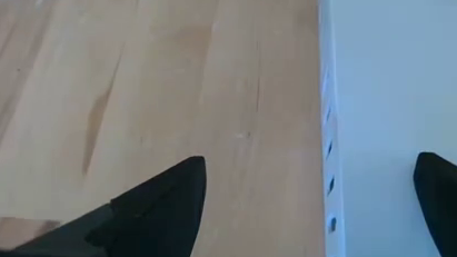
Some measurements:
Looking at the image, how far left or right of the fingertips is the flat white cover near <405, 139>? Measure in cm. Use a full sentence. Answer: Lining my fingers up with the flat white cover near <405, 139> takes a sideways move of 2.6 centimeters right.
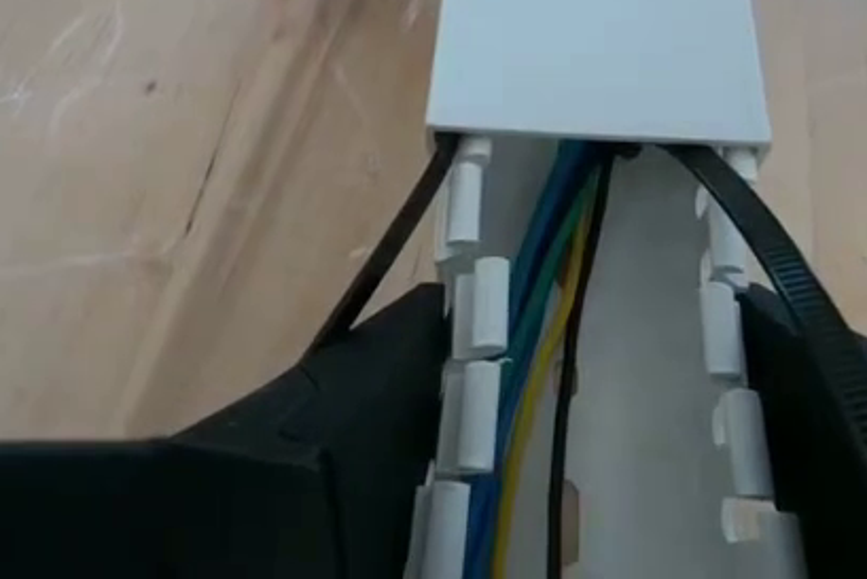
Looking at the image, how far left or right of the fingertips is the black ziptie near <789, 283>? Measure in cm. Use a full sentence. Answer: Lining my fingers up with the black ziptie near <789, 283> takes a sideways move of 2.3 centimeters right.
